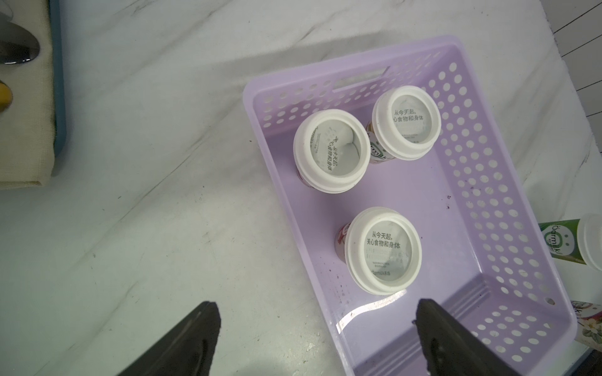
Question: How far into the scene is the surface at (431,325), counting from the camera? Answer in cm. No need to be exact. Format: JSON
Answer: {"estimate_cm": 8}

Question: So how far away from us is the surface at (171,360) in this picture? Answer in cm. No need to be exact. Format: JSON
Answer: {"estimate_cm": 6}

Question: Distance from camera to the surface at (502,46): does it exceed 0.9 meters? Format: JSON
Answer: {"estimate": false}

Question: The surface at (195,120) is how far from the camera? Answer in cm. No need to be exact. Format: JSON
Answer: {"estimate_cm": 23}

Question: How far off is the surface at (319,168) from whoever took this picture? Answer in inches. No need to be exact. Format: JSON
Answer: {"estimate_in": 7}

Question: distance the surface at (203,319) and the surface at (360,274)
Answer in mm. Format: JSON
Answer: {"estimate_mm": 128}

